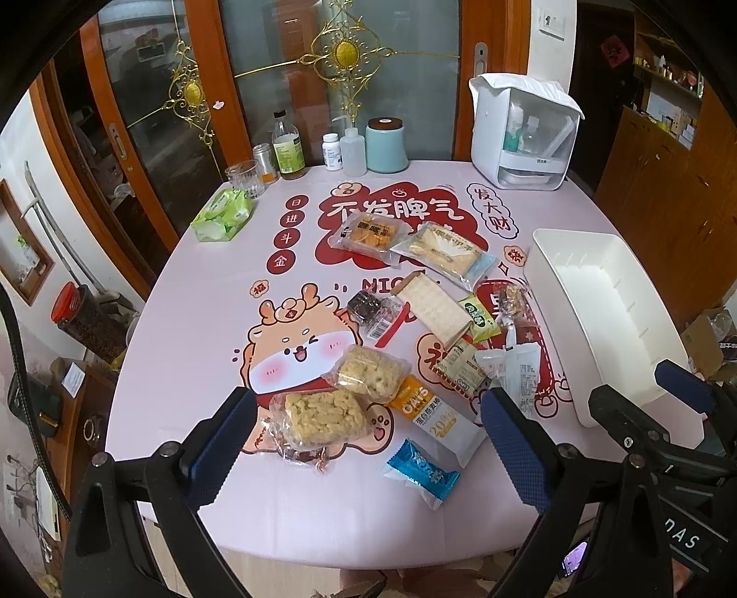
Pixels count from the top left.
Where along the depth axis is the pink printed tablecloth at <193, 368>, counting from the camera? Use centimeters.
39

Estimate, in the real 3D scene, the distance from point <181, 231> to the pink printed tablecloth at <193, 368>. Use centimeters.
86

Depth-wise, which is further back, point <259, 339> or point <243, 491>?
point <259, 339>

